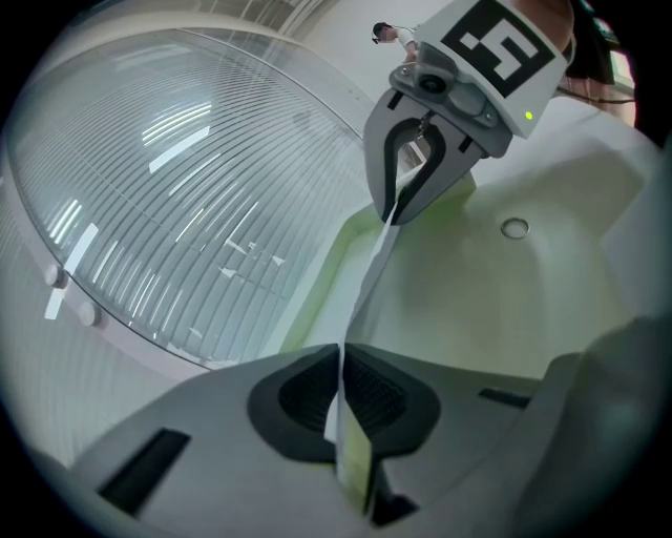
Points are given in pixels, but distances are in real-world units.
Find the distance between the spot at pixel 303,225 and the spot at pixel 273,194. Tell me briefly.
My estimate is 3.8 inches.

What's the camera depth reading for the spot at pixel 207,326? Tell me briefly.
It's roughly 7.6 inches from the lens.

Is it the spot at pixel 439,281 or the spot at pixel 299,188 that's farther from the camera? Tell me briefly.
The more distant is the spot at pixel 299,188.

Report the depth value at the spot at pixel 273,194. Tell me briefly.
I'd say 12.5 inches.

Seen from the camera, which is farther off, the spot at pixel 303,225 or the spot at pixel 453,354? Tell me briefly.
The spot at pixel 303,225.

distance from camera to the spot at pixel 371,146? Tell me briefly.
The camera is 4.3 inches from the spot at pixel 371,146.

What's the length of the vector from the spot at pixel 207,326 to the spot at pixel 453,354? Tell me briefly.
roughly 11.7 inches

